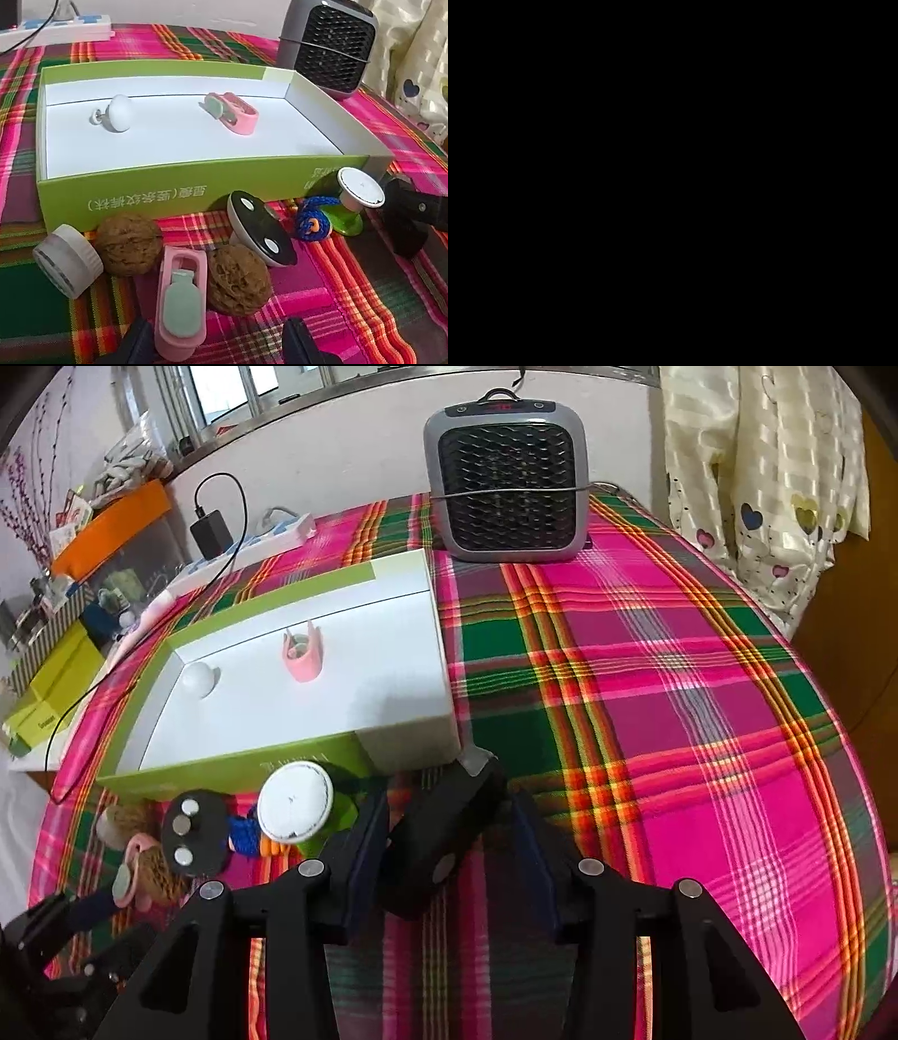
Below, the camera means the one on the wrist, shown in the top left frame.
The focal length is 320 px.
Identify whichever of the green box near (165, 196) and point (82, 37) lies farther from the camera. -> Point (82, 37) lies farther out.
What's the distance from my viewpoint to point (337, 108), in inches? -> Approximately 10.8 in.
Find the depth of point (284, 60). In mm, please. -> About 354 mm from the camera.
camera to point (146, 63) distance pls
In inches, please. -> Estimated at 9.8 in.
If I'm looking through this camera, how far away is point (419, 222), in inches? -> 6.9 in or so.
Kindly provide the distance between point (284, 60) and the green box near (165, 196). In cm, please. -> ~26.8 cm
